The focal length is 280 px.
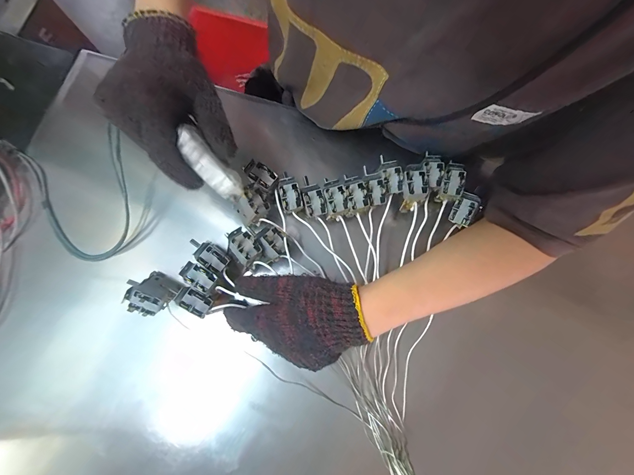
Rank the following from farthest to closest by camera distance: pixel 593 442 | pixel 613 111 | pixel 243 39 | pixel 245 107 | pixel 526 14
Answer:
pixel 593 442
pixel 243 39
pixel 245 107
pixel 613 111
pixel 526 14

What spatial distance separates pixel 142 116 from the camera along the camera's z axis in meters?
0.228

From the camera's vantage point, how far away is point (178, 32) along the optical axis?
0.261 meters

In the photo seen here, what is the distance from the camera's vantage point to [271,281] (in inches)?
11.58

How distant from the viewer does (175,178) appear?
24.9cm

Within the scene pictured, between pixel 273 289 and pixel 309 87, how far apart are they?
0.244 metres

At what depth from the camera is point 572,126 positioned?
25.5 cm

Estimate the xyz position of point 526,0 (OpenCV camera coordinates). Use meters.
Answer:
(0.121, -0.136, 0.162)

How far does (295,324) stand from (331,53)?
258mm

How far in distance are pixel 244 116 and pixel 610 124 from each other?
41.2cm

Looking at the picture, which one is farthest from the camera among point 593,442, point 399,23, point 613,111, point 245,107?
point 593,442

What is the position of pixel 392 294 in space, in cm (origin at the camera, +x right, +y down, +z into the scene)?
(7.6, 5.8, 28.2)

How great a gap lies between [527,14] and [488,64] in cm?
3.2

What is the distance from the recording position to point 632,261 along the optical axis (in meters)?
0.436

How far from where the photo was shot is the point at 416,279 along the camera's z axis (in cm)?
28.5

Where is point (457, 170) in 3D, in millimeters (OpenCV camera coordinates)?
(164, -77, 328)

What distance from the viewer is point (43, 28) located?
23.87 inches

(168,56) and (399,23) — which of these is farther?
(168,56)

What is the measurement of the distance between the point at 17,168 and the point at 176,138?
0.343 metres

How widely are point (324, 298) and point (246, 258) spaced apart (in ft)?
0.311

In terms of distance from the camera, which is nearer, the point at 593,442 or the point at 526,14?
the point at 526,14

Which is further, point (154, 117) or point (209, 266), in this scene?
point (209, 266)

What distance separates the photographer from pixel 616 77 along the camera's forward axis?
179mm
